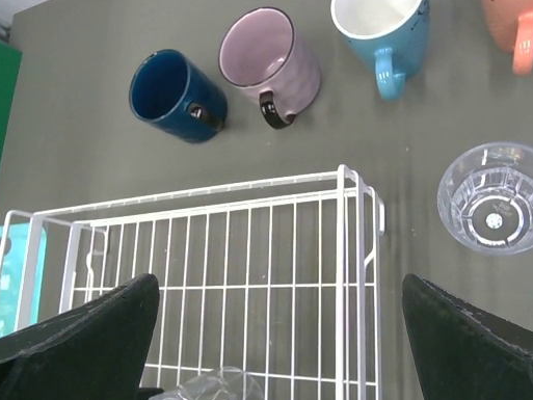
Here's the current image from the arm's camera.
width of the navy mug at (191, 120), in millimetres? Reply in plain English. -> The navy mug at (191, 120) is approximately 81 millimetres in width.
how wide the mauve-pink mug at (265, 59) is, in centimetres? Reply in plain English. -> From the image, the width of the mauve-pink mug at (265, 59) is estimated at 7.6 centimetres.
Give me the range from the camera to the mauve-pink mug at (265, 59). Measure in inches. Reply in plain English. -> The camera is separated from the mauve-pink mug at (265, 59) by 19.2 inches.
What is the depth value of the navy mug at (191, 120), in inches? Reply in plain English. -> The z-distance from the camera to the navy mug at (191, 120) is 18.6 inches.
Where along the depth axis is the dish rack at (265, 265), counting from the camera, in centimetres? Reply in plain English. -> Looking through the camera, the dish rack at (265, 265) is about 45.8 centimetres away.
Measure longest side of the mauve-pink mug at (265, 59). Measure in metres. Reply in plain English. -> Judging from the image, the mauve-pink mug at (265, 59) is about 0.116 metres long.
